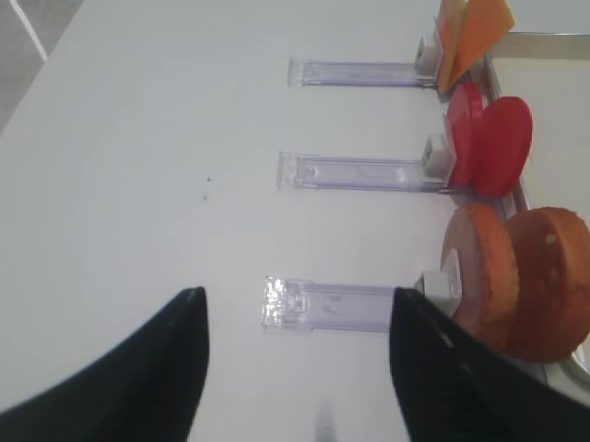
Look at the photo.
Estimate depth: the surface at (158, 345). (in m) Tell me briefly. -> Roughly 0.086 m.
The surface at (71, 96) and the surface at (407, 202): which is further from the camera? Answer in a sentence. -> The farther one is the surface at (71, 96).
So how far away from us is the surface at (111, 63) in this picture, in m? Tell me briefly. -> 0.516 m from the camera.
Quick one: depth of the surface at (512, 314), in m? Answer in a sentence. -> That's 0.237 m.
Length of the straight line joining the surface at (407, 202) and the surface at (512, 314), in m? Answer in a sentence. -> I'd say 0.160 m.
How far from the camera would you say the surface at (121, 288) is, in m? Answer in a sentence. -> The depth is 0.348 m.
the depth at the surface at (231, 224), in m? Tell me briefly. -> Estimated at 0.379 m.
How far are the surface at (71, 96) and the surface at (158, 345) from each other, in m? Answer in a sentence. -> My estimate is 0.473 m.
